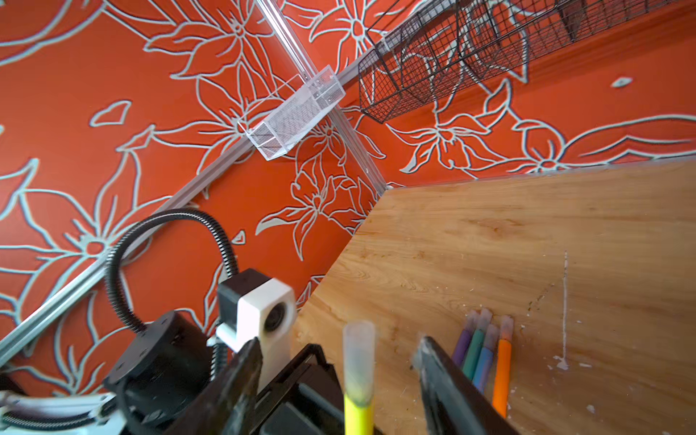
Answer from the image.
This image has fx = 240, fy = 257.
<question>Which of left or right would make the claim 'the orange pen at [501, 387] isn't on the gripper's ___' a lie, judging by the camera view?
(1) right (2) left</question>
<answer>1</answer>
<question>The purple pen at [465, 337] would linger in the frame longest under a pan in which direction, left or right?
(1) right (2) left</question>
<answer>1</answer>
<question>If you faced the camera, which of your ears, left or right, would be nearer to the green pen at [484, 319]?
(1) right (2) left</question>
<answer>2</answer>
